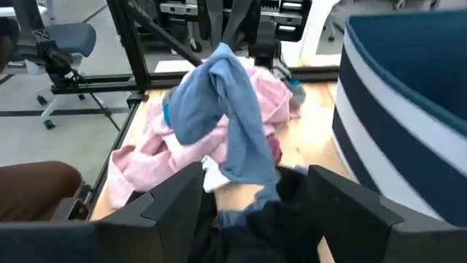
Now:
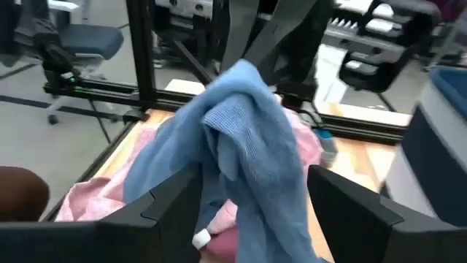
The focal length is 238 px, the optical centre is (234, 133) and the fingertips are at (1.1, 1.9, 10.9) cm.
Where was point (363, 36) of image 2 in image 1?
[282, 12]
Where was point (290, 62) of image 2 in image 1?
[246, 34]
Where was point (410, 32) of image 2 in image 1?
[304, 7]
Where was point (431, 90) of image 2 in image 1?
[346, 35]
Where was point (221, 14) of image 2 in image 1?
[203, 14]
